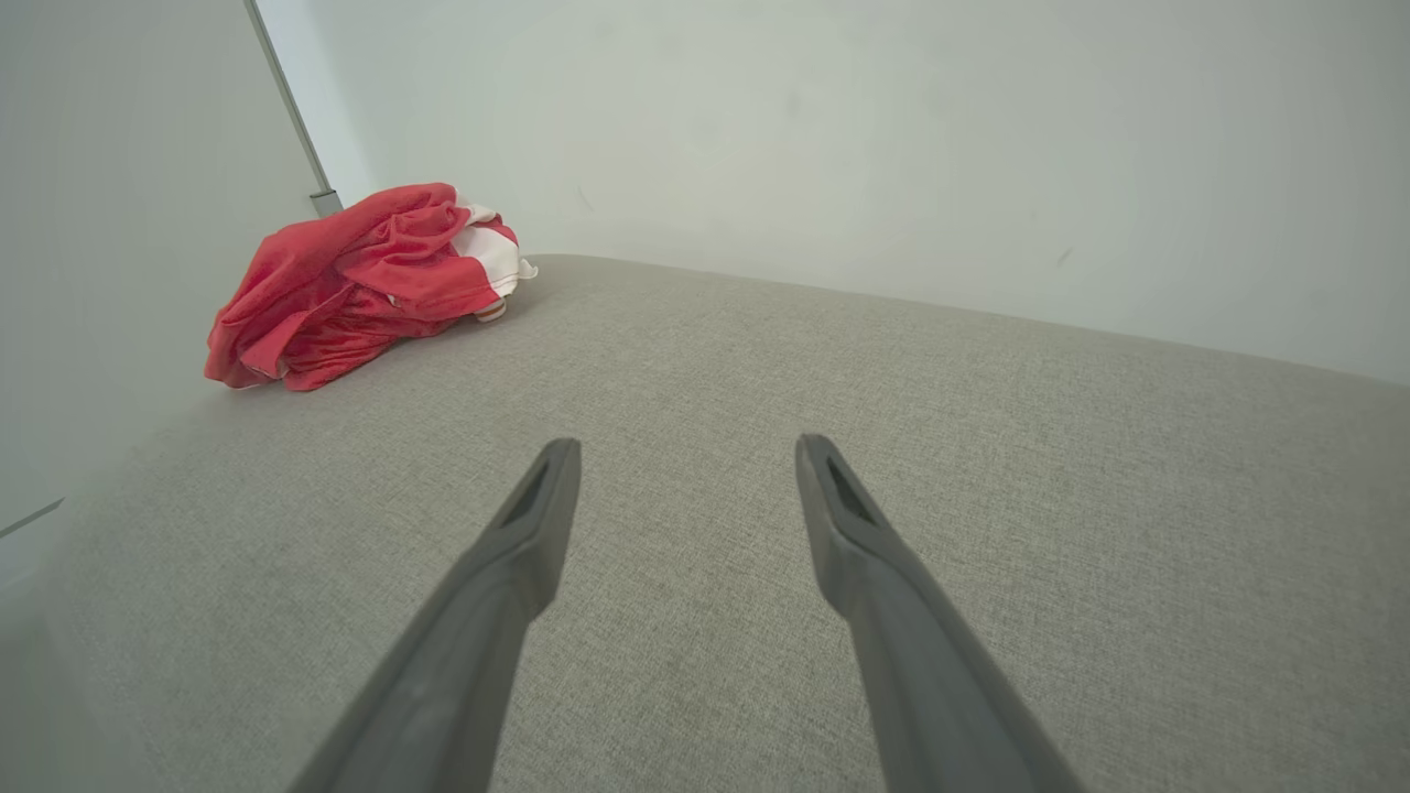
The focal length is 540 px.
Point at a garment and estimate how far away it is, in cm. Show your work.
Position in the image: (365, 276)
Edges: (208, 344), (507, 227)
Size in the image = √((507 − 208)² + (344 − 227)²) = 321 px
Real size ≈ 23.3 cm
Depth = focal length × real size / size in the image = 540 × 23.3 / 321 = 39.2 cm
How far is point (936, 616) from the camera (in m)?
0.07
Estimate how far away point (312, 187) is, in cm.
97.4
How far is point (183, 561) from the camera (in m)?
0.28
